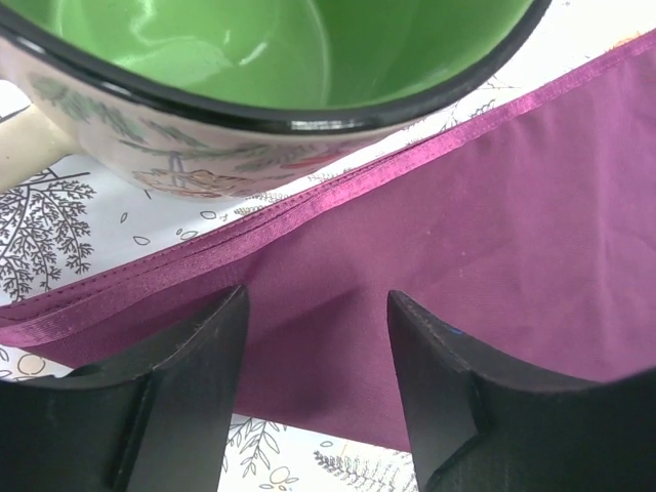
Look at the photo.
[request] How far away does the spot at pixel 82,379 sit from the point where this was shot, in cm?
[reply] Roughly 6.4 cm.
[request] How far away from the viewer does the spot at pixel 597,121 sit, in cm?
[reply] Roughly 21.2 cm.
[request] Work out whether the spot at pixel 16,38 or the spot at pixel 120,394 is the more distant one.
[reply] The spot at pixel 120,394.
[request] Guess how far the spot at pixel 132,99 is from the lens. [cm]
[reply] Roughly 3.9 cm.
[request] Estimate the distance between the camera and the spot at pixel 49,286. [cm]
[reply] Roughly 13.0 cm.
[request] Please tell me the depth of the spot at pixel 320,451 as seen from the camera. [cm]
[reply] Roughly 16.6 cm.
